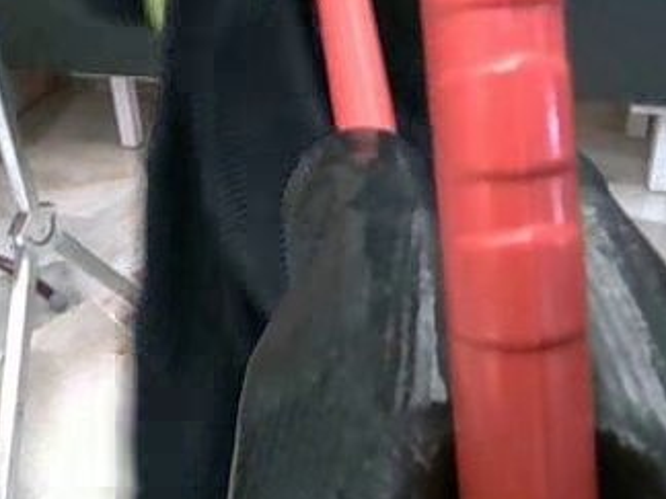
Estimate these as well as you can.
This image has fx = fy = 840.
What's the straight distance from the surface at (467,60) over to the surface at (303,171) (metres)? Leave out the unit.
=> 0.031
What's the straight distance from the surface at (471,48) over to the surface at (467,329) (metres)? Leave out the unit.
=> 0.020
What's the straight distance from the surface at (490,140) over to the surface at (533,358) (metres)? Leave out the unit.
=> 0.015
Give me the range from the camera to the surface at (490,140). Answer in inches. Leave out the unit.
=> 2.2
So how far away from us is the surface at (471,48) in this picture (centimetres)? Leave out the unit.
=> 5.7
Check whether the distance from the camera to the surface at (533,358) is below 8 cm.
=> yes
